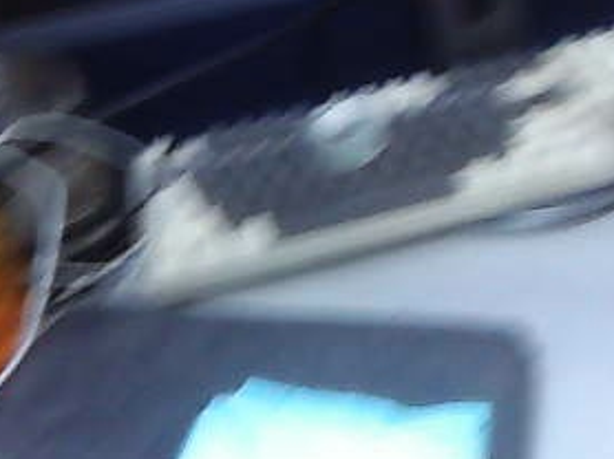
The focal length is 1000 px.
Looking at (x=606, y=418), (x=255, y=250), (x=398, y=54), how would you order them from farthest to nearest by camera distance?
(x=398, y=54), (x=255, y=250), (x=606, y=418)

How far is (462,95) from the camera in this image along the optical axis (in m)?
0.66

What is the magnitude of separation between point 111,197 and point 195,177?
0.06 m

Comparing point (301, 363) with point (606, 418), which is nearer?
point (606, 418)

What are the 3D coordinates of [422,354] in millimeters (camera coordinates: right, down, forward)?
(58, 62, 498)

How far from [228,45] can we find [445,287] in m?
0.24

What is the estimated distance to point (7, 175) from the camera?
57.8 cm

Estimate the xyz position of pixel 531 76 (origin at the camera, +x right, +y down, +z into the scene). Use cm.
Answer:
(15.2, -10.4, 66.5)

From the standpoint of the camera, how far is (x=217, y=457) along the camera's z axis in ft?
1.34

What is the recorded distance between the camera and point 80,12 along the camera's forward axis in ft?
1.80

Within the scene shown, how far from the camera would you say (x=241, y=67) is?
2.361 ft

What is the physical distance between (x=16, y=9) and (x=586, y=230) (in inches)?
13.72

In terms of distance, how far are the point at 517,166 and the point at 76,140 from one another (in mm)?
271

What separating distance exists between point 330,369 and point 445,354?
0.188 ft

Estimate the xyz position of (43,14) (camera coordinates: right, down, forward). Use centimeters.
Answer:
(-14.1, -11.6, 54.7)

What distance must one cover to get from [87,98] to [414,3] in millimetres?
240

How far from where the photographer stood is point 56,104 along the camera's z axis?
2.057 feet

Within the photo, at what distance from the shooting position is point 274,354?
52.2cm

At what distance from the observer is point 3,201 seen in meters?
0.56

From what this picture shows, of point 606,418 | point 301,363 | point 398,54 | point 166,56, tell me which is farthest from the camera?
point 398,54

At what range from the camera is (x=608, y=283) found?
553 millimetres

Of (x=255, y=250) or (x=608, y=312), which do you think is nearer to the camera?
(x=608, y=312)

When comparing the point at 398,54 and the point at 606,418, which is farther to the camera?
the point at 398,54
